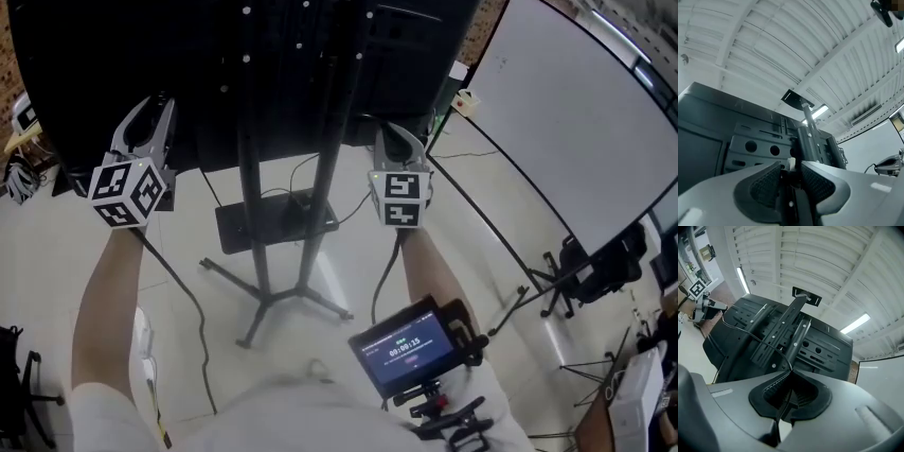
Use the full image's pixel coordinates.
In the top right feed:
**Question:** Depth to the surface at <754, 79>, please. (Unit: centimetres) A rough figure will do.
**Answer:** Approximately 153 cm.

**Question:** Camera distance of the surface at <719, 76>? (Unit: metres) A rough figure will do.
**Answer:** The camera is 1.19 m from the surface at <719, 76>.

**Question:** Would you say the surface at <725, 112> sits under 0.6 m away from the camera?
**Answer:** Yes

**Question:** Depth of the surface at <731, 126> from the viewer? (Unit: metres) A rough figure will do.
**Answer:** Approximately 0.25 m.

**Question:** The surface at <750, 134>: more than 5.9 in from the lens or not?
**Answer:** Yes

